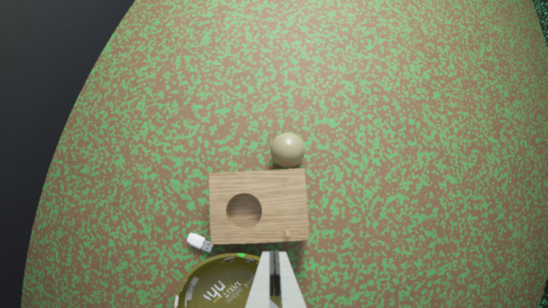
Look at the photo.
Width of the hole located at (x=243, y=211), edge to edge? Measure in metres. 0.037 m
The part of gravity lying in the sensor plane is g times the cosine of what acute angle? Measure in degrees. 77 deg
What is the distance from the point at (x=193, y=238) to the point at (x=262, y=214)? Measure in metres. 0.096 m
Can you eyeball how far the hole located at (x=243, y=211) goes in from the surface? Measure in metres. 0.018 m
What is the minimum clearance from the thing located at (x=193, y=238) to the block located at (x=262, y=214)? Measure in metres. 0.007 m
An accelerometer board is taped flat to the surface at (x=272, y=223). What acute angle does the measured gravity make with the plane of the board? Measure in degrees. 90 deg
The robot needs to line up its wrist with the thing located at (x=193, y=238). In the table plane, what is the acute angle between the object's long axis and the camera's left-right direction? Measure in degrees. 21 deg
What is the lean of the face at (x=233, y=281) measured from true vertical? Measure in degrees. 90 deg
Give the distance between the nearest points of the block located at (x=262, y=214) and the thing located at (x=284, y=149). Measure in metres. 0.007 m
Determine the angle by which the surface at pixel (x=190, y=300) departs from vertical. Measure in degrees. 41 deg
